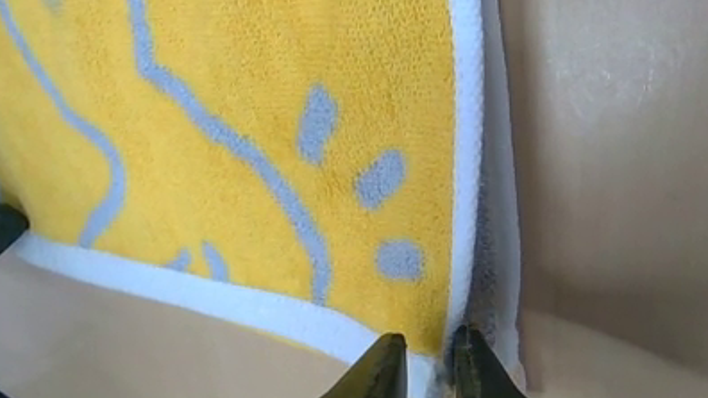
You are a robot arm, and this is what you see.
Which way is the towel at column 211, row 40 from the gripper, left or right?
That's left.
In the direction the fingers point, how far is the towel ahead of the jaws, in m?
It's 0.060 metres.
